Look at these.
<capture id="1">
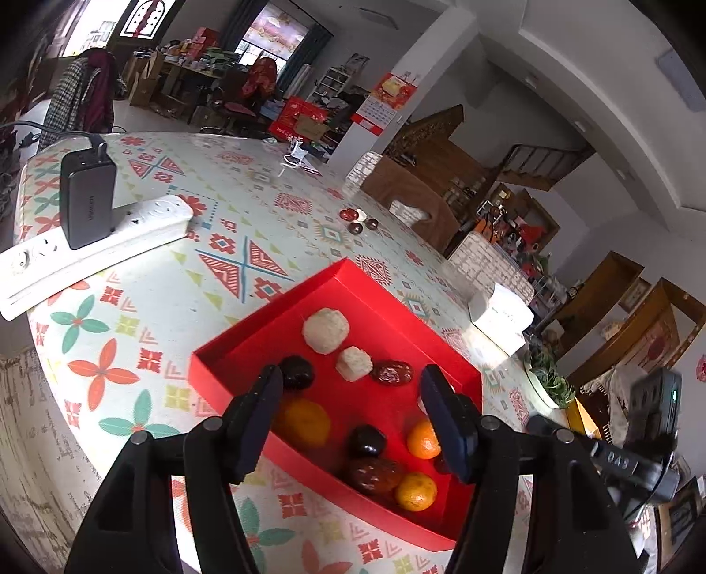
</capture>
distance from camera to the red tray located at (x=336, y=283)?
About 337 mm.
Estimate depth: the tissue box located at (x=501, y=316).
About 506 mm.
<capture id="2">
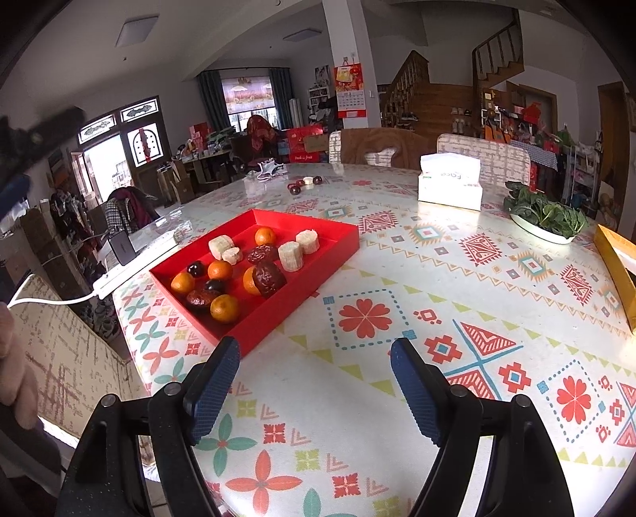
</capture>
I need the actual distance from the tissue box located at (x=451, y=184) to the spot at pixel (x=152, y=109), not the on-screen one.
About 5729 mm.
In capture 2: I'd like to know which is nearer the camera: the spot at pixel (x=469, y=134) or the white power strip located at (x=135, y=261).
The white power strip located at (x=135, y=261).
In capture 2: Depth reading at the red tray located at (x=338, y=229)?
About 349 mm.
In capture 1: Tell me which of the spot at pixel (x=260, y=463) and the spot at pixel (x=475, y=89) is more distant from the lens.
The spot at pixel (x=475, y=89).
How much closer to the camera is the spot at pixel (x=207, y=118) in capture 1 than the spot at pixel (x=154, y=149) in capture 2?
1390 mm.
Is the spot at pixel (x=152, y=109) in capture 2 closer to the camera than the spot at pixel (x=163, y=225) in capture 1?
No.
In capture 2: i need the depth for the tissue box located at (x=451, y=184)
About 408 mm.
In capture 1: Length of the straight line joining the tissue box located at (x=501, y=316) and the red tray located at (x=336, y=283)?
About 377 mm.
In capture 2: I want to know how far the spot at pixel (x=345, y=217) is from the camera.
About 444 mm.
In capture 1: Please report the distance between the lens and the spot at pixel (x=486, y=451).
About 64 mm.
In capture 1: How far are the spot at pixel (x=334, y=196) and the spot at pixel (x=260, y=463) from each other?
About 587 mm.
